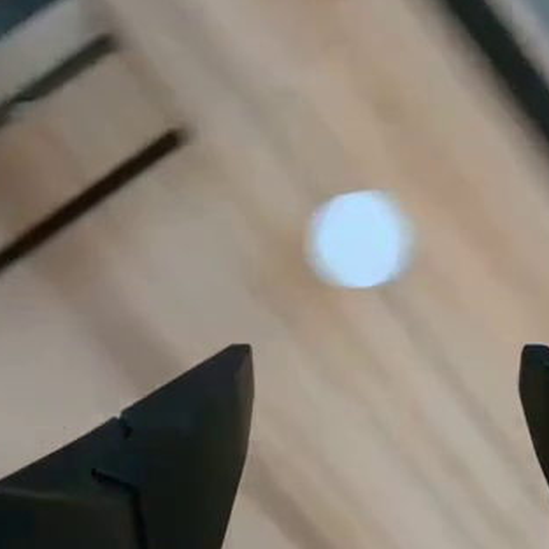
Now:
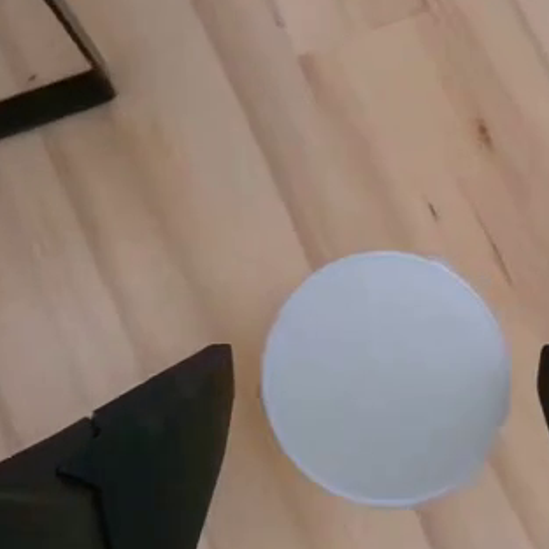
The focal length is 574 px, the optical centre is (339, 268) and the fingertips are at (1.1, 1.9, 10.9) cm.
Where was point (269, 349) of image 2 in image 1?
[317, 243]
